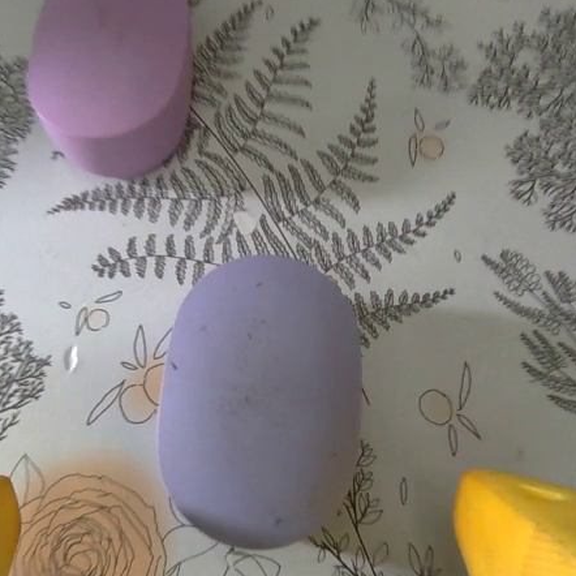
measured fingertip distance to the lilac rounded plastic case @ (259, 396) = 0.02 metres
